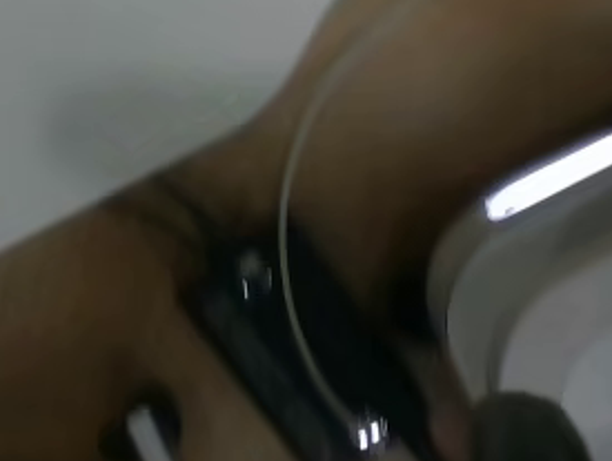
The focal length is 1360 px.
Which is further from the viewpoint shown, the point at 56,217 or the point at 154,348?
the point at 154,348

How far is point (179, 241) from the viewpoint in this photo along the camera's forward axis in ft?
4.49

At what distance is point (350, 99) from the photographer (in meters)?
1.36

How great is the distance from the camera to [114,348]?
138.7cm

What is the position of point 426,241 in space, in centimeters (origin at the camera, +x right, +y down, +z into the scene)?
(12.3, 1.1, 140.5)

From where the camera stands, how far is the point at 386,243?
140.2 centimetres

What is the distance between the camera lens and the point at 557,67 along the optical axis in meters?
1.38

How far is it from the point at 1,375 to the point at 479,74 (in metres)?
0.57

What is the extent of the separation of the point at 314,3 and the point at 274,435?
3.448 ft

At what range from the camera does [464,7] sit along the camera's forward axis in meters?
1.36

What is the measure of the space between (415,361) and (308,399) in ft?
0.38

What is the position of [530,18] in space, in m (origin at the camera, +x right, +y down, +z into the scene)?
(0.225, -0.212, 1.368)

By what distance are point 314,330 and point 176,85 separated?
1006 millimetres

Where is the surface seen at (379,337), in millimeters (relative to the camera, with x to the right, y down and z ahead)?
(75, 110, 1410)

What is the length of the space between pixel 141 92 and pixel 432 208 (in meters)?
1.01

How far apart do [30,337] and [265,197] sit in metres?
0.28

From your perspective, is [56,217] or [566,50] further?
[566,50]

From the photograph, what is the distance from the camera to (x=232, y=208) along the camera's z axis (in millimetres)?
1368

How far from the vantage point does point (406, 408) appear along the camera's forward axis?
141.5 cm

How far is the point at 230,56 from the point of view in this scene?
406mm
